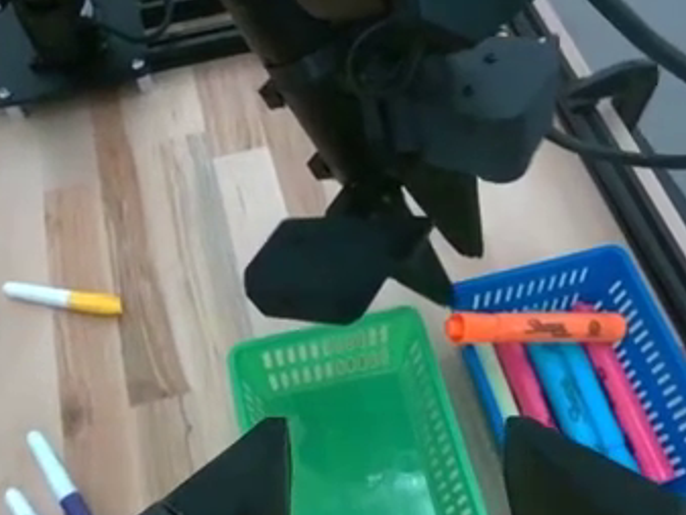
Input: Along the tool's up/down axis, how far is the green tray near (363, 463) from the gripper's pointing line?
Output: Down 165 mm.
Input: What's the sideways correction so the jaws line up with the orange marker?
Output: Right 105 mm.
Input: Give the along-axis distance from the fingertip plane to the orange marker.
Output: Approximately 255 mm.
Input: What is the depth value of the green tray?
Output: Approximately 402 mm.
